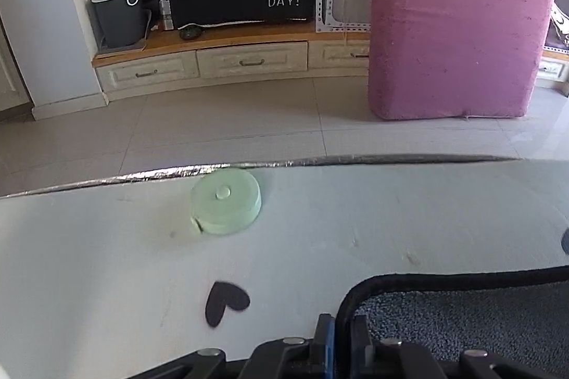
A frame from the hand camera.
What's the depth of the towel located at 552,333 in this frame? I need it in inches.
It's roughly 8.2 inches from the lens.

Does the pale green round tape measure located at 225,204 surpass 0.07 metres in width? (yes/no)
no

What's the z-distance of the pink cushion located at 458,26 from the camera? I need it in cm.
Looks like 124.5 centimetres.

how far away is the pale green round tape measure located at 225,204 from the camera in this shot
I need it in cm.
The depth is 25.0 centimetres.

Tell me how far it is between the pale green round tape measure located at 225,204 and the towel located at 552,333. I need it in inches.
~8.9 inches

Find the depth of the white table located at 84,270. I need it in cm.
It's 22.3 centimetres away.

